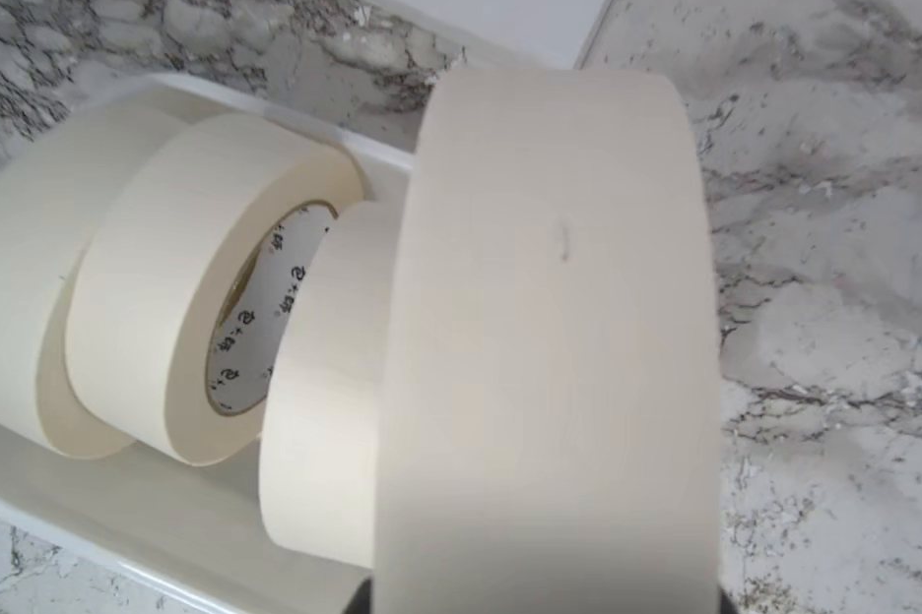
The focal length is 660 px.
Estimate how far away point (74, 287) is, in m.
0.191
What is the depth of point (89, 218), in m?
0.191
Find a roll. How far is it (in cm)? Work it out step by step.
Location: (531, 522)
Edge pixels: (381, 441), (718, 452)
Size in pixels = √((718 - 381)² + (452 - 441)²) = 337 px
Real size ≈ 3.5 cm
Depth = focal length · real size / size in pixels = 660 · 3.5 / 337 = 6.9 cm
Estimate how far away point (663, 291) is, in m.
0.075
